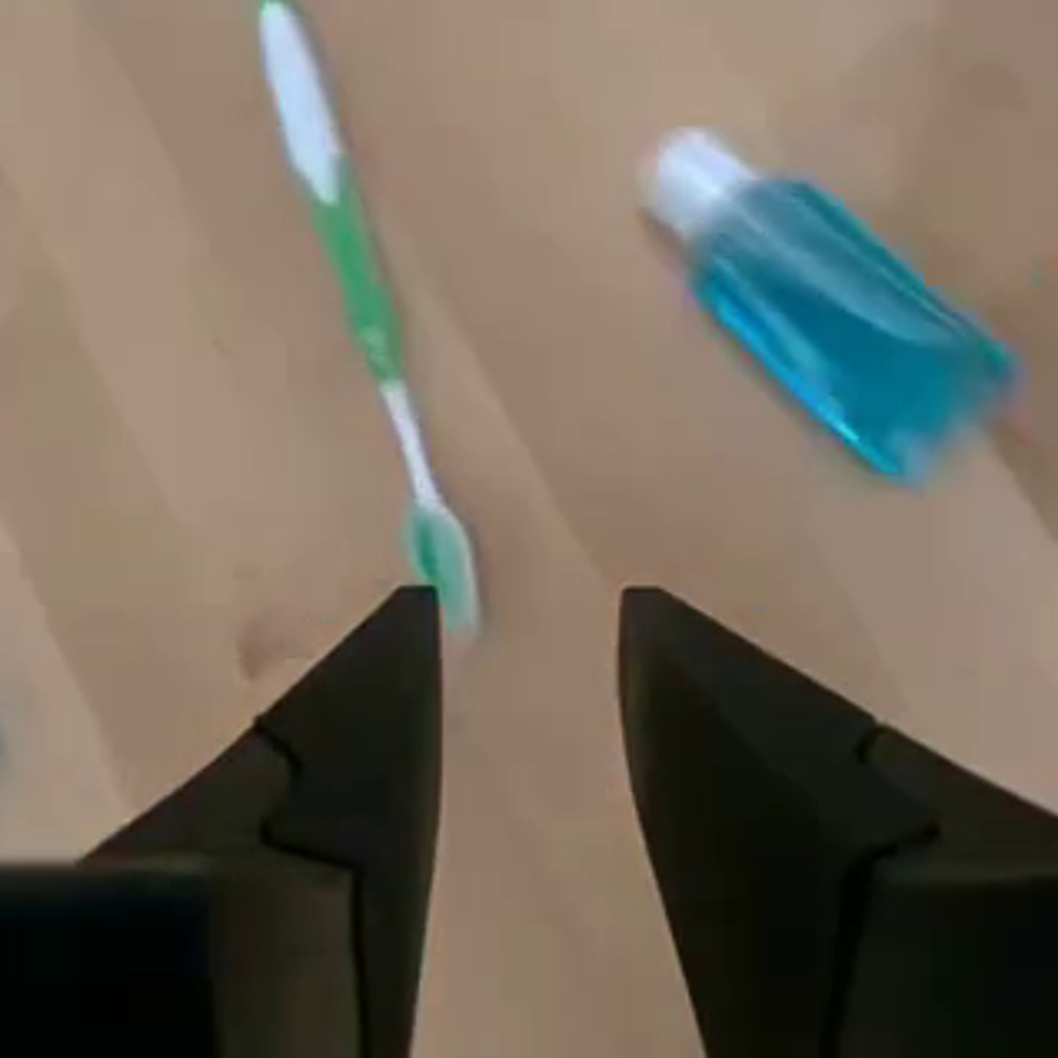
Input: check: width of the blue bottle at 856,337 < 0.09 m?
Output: yes
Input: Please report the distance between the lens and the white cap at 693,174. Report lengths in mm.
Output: Approximately 263 mm.
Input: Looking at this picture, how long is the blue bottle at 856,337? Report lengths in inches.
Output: It measures roughly 3.8 in.
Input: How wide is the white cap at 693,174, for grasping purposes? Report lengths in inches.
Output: Just about 0.9 in.
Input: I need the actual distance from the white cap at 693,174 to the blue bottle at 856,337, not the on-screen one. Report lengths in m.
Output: I get 0.057 m.
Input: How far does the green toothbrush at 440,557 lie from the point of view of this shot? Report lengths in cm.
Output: It's 26.6 cm away.
